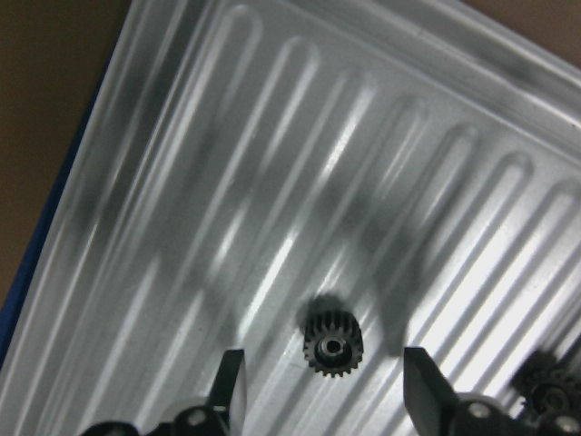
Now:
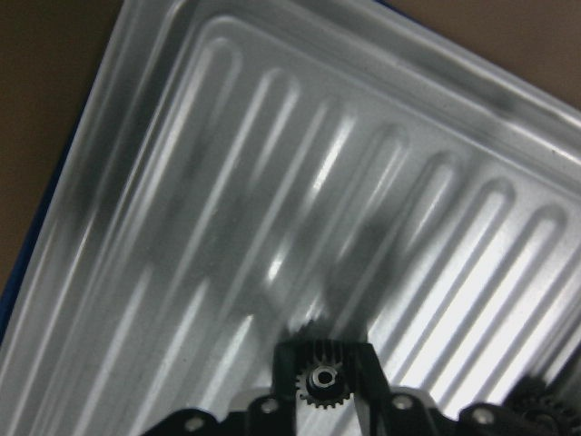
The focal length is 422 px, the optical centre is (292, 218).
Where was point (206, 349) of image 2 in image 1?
[221, 318]
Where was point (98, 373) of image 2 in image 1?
[115, 341]
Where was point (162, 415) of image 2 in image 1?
[177, 383]
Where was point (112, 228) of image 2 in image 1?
[130, 197]
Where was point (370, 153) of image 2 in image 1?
[389, 124]
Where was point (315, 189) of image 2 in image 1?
[332, 160]
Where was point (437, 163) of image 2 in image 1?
[455, 135]
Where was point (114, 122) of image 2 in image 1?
[133, 90]
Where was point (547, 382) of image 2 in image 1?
[559, 357]
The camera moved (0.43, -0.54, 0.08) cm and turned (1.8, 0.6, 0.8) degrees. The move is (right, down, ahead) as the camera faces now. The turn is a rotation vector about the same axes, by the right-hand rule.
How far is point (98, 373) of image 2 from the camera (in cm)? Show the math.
In image 1: (115, 341)
Lens distortion: small
With the camera's turn undone = (115, 341) rotated by (-1.8, -0.6, -0.8) degrees = (110, 359)
Parallax in y = 359 − 373 = -14 px
Pixels from centre = 359 − 218 = 141 px
Depth = (focal length × move down − pixels from centre × move ahead) ÷ parallax = (422 × (-0.54) − 141 × 0.08) ÷ (-14) = (-227.88 − 11.28) ÷ (-14) = -239.16 ÷ (-14) = 17.1 cm
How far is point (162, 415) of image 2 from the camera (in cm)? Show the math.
In image 1: (177, 383)
Lens distortion: small
With the camera's turn undone = (177, 383) rotated by (-1.8, -0.6, -0.8) degrees = (173, 401)
Parallax in y = 401 − 415 = -14 px
Pixels from centre = 401 − 218 = 183 px
Depth = (focal length × move down − pixels from centre × move ahead) ÷ parallax = (422 × (-0.54) − 183 × 0.08) ÷ (-14) = (-227.88 − 14.64) ÷ (-14) = -242.52 ÷ (-14) = 17.3 cm
